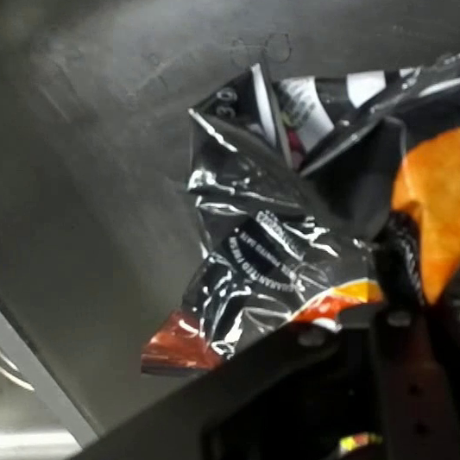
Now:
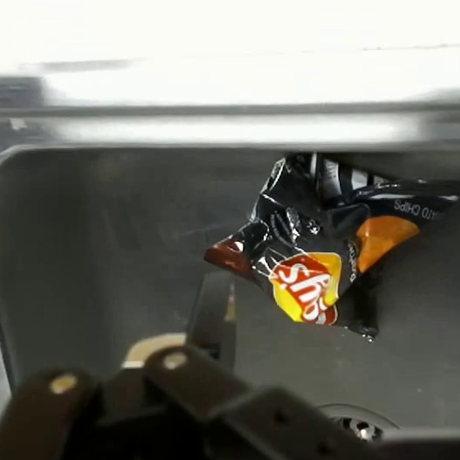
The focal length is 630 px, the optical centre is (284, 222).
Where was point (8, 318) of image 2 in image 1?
out of view
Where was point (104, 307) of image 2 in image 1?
[90, 194]
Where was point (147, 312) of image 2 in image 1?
[142, 188]
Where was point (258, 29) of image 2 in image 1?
out of view
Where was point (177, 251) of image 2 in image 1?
[143, 108]
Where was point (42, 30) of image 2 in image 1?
out of view
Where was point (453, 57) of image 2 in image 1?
out of view
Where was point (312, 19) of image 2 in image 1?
out of view
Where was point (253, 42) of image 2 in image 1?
out of view
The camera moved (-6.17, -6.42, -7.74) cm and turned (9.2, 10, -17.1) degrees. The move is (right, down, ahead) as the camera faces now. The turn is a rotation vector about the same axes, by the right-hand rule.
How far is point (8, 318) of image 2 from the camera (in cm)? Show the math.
Same point in image 1: out of view, so can't triangulate
Estimated depth ~ 37.1 cm
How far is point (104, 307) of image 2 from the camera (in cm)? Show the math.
Same point in image 1: (90, 194)
Lens distortion: small
With the camera's turn undone = (90, 194) rotated by (-9.2, -10, 17.1) degrees = (-34, 219)
Parallax in x = -34 - 104 = -138 px
Pixels from centre = -34 - 284 = -318 px
Depth = (focal length * move right - pixels from centre * move ahead) / parallax = (630 * (-6.17) - (-318) * (-7.74)) / (-138) = (-3887.1 - 2461.32) / (-138) = -6348.42 / (-138) = 46.0 cm
